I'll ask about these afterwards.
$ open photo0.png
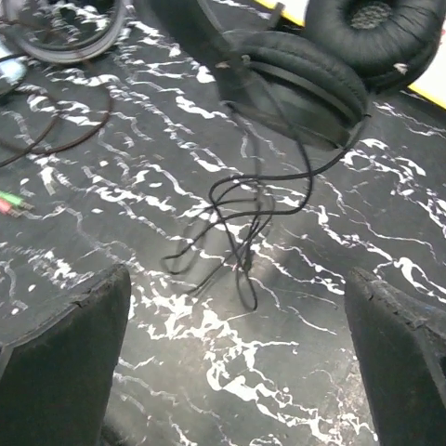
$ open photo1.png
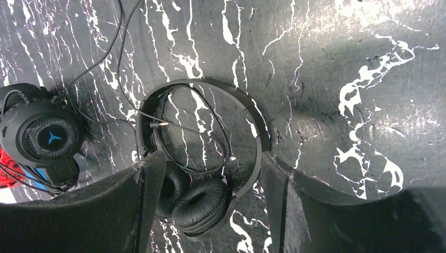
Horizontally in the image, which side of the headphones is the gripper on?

Right.

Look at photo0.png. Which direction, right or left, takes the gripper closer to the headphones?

Right.

